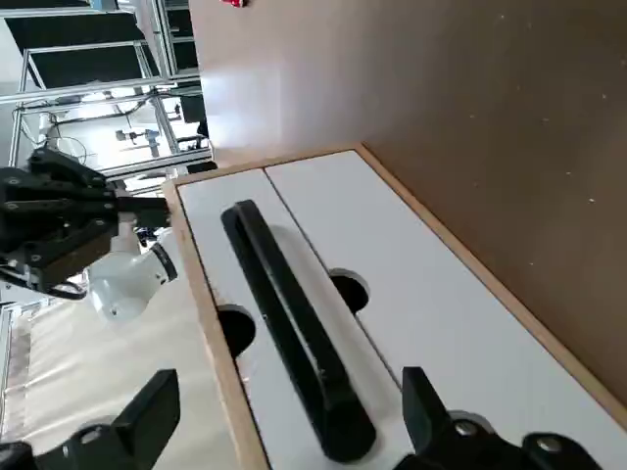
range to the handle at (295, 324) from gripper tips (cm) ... 5.3
